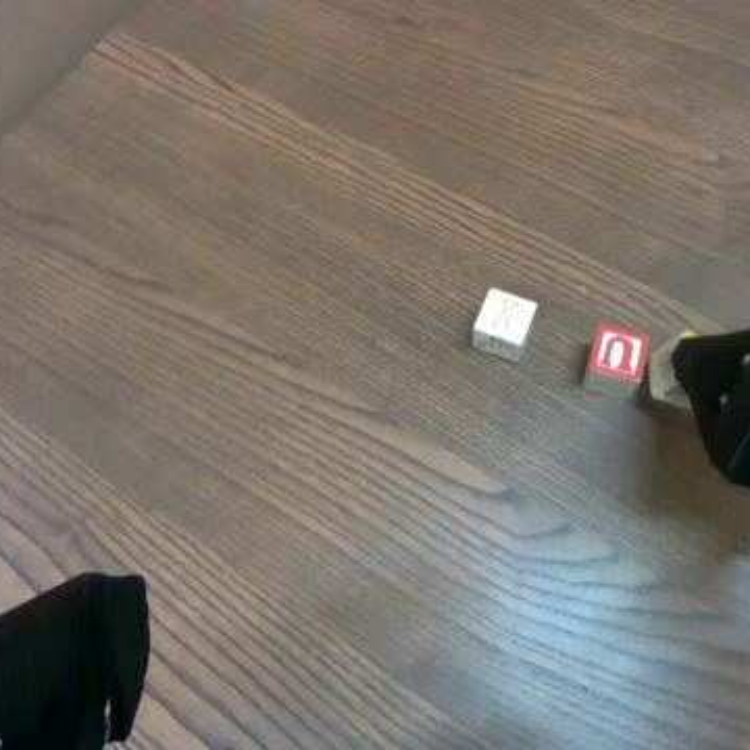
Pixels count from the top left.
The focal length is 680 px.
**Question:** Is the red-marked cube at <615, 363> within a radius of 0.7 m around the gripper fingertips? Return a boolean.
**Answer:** True

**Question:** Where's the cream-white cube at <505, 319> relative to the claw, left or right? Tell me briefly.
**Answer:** The answer is right.

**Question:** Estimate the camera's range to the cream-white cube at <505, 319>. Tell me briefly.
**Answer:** Somewhere near 0.399 m.

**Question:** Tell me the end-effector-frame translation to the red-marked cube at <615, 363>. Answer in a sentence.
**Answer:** Shift 0.092 m to the right, 0.091 m down and 0.278 m forward.

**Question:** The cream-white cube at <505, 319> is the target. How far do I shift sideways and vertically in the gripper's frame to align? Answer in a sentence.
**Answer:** It's 0.030 m to the right and 0.074 m down in the gripper's frame.

